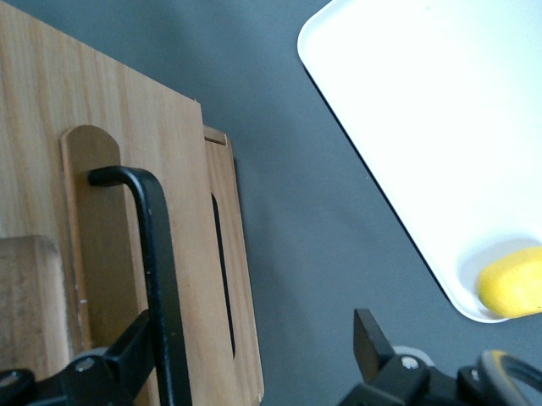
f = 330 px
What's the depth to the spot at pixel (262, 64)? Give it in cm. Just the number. 41.1
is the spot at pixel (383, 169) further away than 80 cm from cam no
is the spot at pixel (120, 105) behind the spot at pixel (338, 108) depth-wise no
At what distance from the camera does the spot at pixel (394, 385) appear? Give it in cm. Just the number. 8.5
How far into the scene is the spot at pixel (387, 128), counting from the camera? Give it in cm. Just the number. 35.9
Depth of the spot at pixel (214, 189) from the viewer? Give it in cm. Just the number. 36.7
